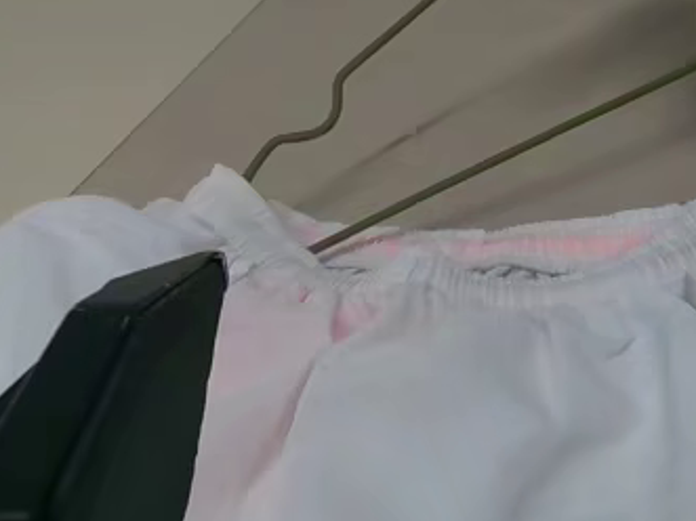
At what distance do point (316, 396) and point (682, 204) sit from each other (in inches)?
6.92

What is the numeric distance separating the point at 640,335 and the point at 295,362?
0.422 ft

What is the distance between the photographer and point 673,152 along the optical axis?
39.6 cm

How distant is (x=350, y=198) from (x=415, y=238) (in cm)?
6.0

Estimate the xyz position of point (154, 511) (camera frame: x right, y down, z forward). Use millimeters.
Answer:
(-18, 23, 80)

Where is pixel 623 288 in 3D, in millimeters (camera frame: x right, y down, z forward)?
(107, 11, 320)

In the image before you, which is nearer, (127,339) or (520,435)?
(127,339)

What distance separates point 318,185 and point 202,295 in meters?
0.338

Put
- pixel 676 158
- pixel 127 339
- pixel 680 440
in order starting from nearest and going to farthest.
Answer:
1. pixel 127 339
2. pixel 680 440
3. pixel 676 158

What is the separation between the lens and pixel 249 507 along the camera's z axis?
27.4cm

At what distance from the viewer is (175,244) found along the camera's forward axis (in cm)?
39.4

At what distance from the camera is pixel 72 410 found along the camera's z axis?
0.223ft

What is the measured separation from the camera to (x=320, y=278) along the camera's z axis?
0.362 meters

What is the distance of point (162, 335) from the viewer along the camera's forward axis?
8.3 centimetres

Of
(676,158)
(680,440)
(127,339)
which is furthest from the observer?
(676,158)

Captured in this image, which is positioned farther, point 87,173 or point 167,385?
point 87,173

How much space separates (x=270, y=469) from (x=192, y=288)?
201mm

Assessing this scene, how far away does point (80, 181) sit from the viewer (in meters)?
0.498

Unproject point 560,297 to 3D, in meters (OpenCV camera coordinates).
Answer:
(0.083, 0.014, 0.324)

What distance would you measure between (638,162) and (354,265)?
14.8 centimetres

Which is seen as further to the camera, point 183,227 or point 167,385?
point 183,227

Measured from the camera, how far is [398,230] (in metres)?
0.380

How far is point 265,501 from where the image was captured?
27.4 cm
